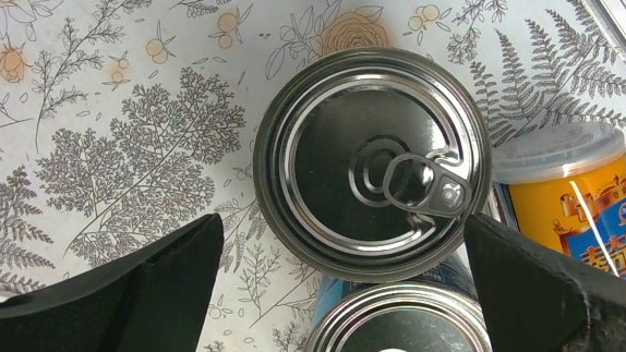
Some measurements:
The orange-yellow can located at (566,190) left of the gripper? Write 1 for yes and 0 for no.
0
If we only count the gripper's forward direction, how far is the orange-yellow can located at (566,190) from the fingertips? Round it.
~4 cm
